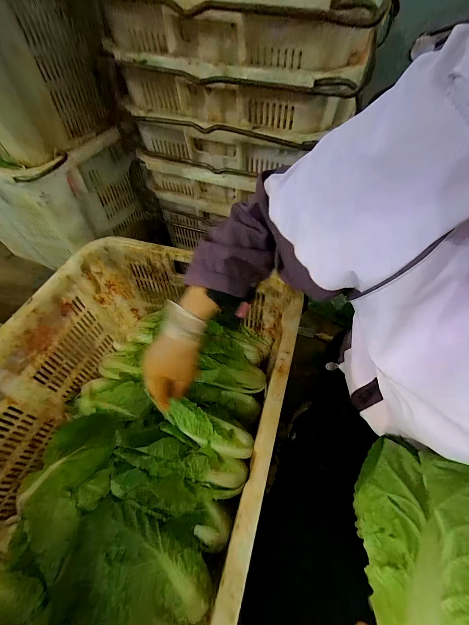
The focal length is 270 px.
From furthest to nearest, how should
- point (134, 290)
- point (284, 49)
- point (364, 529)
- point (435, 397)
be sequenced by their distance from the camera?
point (134, 290), point (284, 49), point (364, 529), point (435, 397)

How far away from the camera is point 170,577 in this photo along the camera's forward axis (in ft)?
1.267

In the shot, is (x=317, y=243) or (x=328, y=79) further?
(x=328, y=79)

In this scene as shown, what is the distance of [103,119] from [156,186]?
167 millimetres

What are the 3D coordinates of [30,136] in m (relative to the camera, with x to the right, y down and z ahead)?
(-0.395, -0.341, 0.515)

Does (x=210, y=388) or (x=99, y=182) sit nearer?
(x=210, y=388)

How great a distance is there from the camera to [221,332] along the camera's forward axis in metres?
0.605

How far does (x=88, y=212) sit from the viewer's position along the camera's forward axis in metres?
0.663

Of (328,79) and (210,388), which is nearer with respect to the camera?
(328,79)

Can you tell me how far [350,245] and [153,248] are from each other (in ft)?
1.465

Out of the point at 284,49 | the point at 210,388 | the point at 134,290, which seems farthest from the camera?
the point at 134,290

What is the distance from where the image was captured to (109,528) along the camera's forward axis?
1.392ft

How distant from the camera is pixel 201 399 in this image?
1.730 ft

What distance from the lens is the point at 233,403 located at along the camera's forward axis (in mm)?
553

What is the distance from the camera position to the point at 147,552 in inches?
15.65

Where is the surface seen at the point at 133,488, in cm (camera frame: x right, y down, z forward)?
(-16.4, 28.5, 43.2)

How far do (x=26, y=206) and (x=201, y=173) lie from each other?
0.388m

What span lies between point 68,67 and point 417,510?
0.824m

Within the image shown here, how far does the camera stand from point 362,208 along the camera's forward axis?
0.191 m

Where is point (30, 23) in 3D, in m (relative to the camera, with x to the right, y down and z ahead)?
(-0.346, -0.489, 0.451)

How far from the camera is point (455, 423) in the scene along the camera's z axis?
0.183m

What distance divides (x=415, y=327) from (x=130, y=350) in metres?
0.621

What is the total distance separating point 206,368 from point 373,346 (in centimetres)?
34.5
